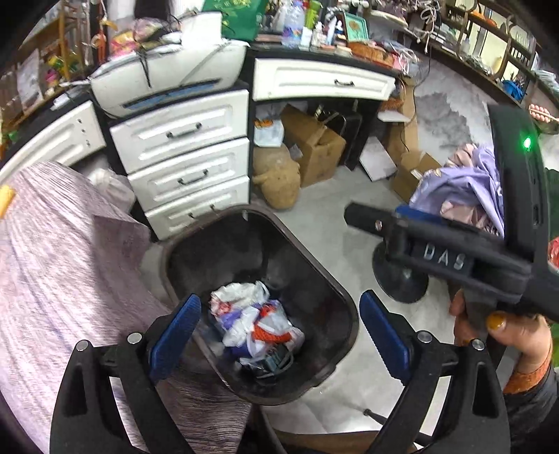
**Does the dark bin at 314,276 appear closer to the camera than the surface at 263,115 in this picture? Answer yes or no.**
yes

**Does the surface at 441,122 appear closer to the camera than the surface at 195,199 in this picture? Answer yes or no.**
no

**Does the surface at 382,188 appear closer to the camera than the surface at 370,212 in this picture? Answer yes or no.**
no

